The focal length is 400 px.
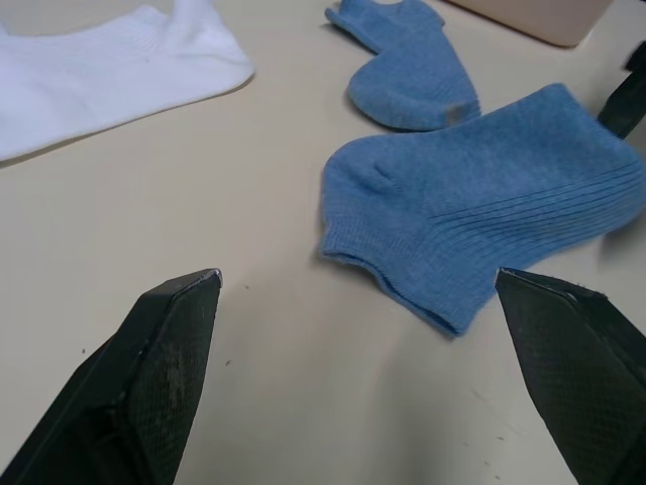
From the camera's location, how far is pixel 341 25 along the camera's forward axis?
291 millimetres

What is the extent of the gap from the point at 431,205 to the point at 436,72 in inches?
5.13

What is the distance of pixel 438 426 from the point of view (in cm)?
12.3

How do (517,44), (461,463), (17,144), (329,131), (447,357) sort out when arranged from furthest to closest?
(517,44) → (329,131) → (17,144) → (447,357) → (461,463)

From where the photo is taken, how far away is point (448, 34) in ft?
1.090

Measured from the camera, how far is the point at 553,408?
0.078 m

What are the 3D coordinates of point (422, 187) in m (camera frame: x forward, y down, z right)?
(0.175, -0.024, 0.044)

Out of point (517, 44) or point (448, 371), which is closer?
point (448, 371)

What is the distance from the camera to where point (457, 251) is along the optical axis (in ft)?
0.553

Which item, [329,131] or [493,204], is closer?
[493,204]

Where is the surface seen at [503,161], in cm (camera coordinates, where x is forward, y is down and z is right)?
(18.1, -3.6, 8.3)

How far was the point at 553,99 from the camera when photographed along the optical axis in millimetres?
170

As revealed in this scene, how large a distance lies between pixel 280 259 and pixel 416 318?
0.185 feet

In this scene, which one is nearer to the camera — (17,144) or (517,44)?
(17,144)

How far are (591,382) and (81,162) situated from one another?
0.195 metres

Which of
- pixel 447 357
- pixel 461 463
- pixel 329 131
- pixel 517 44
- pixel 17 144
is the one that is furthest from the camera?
pixel 517 44

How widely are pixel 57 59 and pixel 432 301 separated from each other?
0.219 m

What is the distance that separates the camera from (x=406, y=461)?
0.382 ft

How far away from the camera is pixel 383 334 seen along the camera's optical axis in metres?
0.143

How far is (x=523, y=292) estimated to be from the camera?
0.288ft

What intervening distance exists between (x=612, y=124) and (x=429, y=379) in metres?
0.149

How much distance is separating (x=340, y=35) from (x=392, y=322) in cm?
23.4

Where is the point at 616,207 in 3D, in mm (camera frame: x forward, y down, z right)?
(169, -14, 127)
